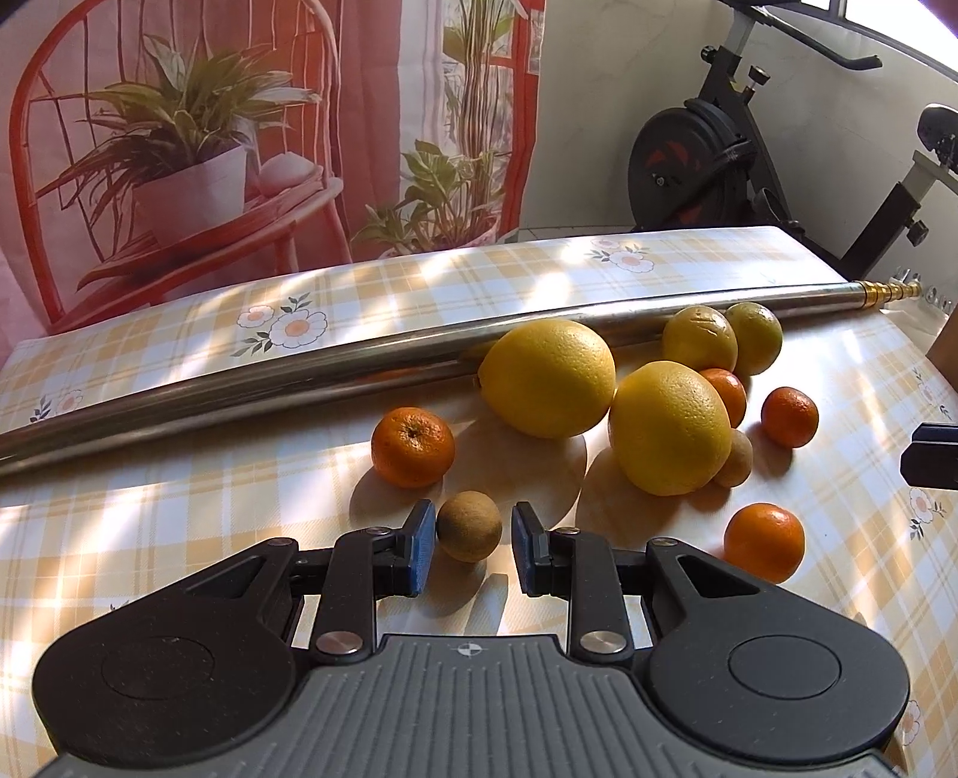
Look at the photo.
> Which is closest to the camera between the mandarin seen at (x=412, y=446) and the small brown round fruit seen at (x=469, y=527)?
The small brown round fruit
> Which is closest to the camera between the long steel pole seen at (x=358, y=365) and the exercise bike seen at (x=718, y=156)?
The long steel pole
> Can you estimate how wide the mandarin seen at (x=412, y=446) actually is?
3.5 cm
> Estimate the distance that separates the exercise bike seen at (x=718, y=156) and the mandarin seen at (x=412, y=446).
110.1 cm
